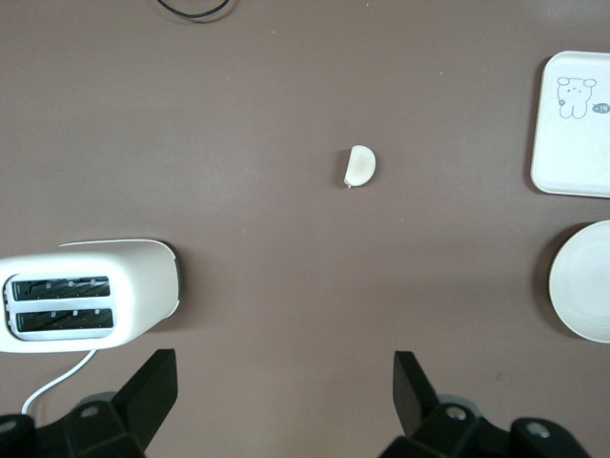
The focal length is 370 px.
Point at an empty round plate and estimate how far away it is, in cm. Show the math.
Position in the image: (582, 281)
Endpoints: (579, 231), (579, 335)
Size in pixels = 335 - 231 = 104 px
True size ~ 17.1 cm
Depth = focal length * true size / size in pixels = 370 * 17.1 / 104 = 60.8 cm
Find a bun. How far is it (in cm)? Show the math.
Position in the image: (360, 167)
Endpoints: (356, 186), (365, 147)
Size in pixels = sqrt((365 - 356)**2 + (186 - 147)**2) = 40 px
True size ~ 6.2 cm
Depth = focal length * true size / size in pixels = 370 * 6.2 / 40 = 57.4 cm
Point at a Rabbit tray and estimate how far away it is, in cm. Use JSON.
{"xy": [572, 124], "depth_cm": 58.8}
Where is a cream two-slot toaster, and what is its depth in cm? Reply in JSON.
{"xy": [85, 296], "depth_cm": 49.1}
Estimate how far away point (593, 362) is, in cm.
62.1
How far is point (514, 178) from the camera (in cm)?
60.1
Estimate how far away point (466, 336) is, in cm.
62.1
